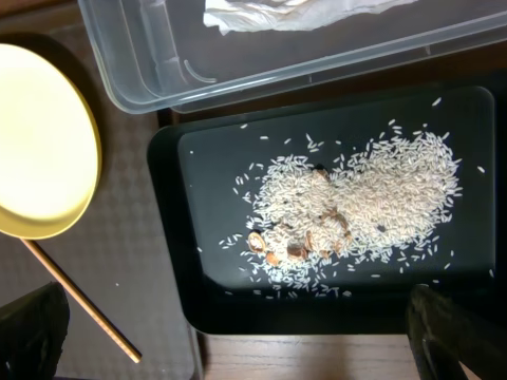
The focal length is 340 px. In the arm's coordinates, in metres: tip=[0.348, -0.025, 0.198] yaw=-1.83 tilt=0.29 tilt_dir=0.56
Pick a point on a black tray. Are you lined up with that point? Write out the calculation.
Black tray: pixel (492, 110)
Going straight down, the gripper lands at: (284, 174)
Offset right in the image ≈ 0.148 m
Offset up in the image ≈ 0.056 m
Image right, in the arm's axes = (cos(yaw), sin(yaw)) = (cos(-1.83), sin(-1.83)) = (-0.256, -0.967)
Image up, in the arm's axes = (-sin(yaw), cos(yaw)) = (0.967, -0.256)
Move = offset right · image right + offset up · image up = 0.148 · (-0.256, -0.967) + 0.056 · (0.967, -0.256) = (0.016, -0.157) m
New position = tip + move = (0.348, -0.025) + (0.016, -0.157) = (0.364, -0.182) m
Distance to move = √(0.016² + (-0.157)²) = 0.158 m
Lined up (within 0.02 m)? 0.158 ≥ 0.02, so no
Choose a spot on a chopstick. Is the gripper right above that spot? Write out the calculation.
Chopstick: pixel (112, 331)
Going straight down, the gripper lands at: (284, 174)
Offset right in the image ≈ -0.181 m
Offset up in the image ≈ -0.187 m
Image right, in the arm's axes = (cos(yaw), sin(yaw)) = (cos(-1.83), sin(-1.83)) = (-0.256, -0.967)
Image up, in the arm's axes = (-sin(yaw), cos(yaw)) = (0.967, -0.256)
Move = offset right · image right + offset up · image up = -0.181 · (-0.256, -0.967) + (-0.187) · (0.967, -0.256) = (-0.134, 0.223) m
New position = tip + move = (0.348, -0.025) + (-0.134, 0.223) = (0.214, 0.198) m
Distance to move = √((-0.134)² + 0.223²) = 0.260 m
Lined up (within 0.02 m)? 0.260 ≥ 0.02, so no
